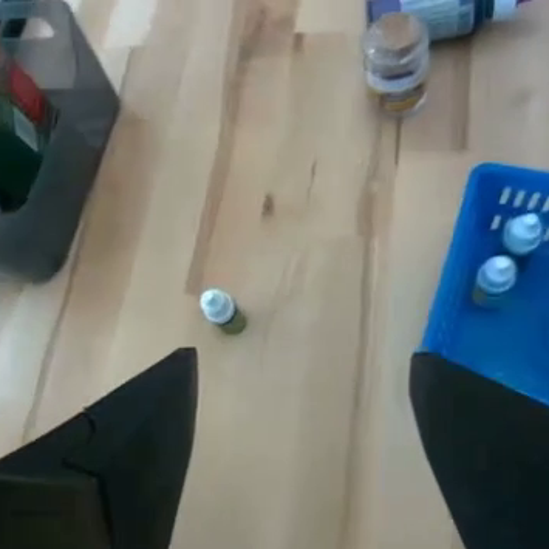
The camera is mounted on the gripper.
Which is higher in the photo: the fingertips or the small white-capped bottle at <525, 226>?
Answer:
the small white-capped bottle at <525, 226>
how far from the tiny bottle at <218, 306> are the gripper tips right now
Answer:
18 centimeters
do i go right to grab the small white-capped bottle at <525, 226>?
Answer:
yep
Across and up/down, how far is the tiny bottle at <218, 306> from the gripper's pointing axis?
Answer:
3 centimeters to the left, 6 centimeters down
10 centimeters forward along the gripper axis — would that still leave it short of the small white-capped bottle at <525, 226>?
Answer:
yep
